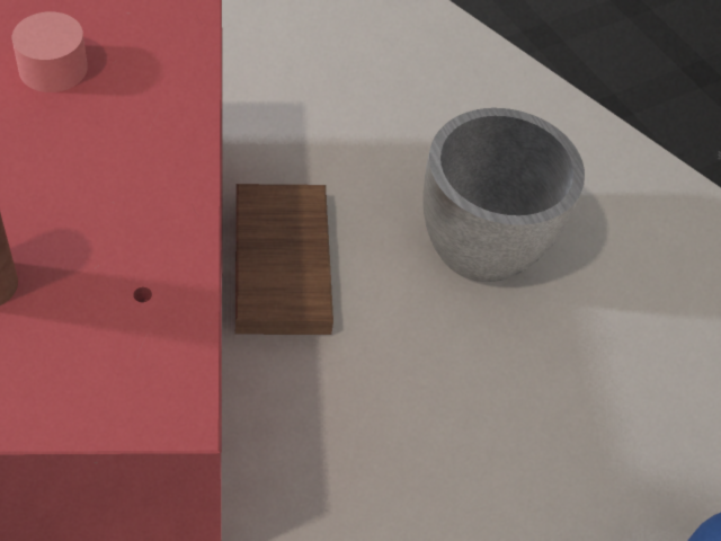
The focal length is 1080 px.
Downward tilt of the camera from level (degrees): 54 degrees
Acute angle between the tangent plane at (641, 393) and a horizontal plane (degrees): 0 degrees
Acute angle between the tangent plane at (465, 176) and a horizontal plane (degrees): 77 degrees
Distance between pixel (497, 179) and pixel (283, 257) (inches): 3 in
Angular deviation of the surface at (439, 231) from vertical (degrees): 8 degrees
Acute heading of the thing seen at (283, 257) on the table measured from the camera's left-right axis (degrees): 86 degrees
